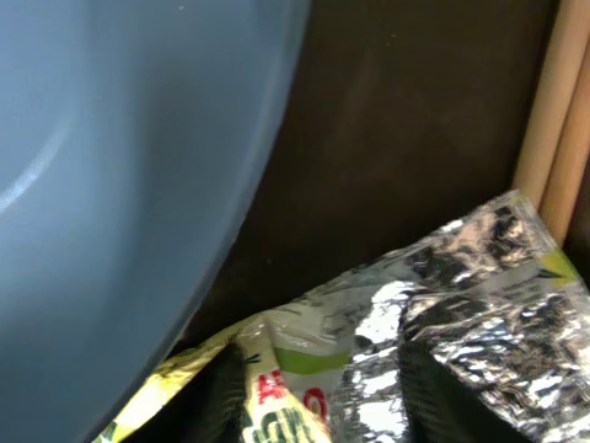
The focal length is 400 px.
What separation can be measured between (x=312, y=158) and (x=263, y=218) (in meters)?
0.02

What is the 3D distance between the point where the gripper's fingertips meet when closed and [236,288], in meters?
0.03

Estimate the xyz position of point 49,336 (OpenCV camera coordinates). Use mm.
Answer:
(-58, 27, 97)

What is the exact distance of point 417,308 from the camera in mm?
91

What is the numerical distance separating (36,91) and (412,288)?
0.09 m

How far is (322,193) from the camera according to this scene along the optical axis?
9.8 cm

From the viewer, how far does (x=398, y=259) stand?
0.306 feet

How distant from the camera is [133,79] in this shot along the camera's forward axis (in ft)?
0.29

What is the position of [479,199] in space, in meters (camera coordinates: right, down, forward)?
(0.047, -0.005, 0.099)

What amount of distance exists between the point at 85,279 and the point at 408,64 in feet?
0.30

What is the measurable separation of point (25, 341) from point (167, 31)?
0.08 m

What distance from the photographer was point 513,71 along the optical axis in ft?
0.31

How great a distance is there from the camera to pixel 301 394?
89 millimetres

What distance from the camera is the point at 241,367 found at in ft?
0.30

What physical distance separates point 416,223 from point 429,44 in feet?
0.14

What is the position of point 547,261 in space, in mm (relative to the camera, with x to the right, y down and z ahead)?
(58, 9, 87)

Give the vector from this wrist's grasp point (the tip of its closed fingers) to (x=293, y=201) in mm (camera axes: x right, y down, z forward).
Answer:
(-6, -39, 3)

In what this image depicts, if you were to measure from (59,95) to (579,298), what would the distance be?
4.90 inches

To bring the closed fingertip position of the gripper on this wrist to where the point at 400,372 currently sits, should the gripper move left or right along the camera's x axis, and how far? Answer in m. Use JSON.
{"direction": "right", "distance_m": 0.018}

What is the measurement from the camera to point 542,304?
8.7cm

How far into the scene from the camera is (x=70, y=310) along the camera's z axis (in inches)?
3.83
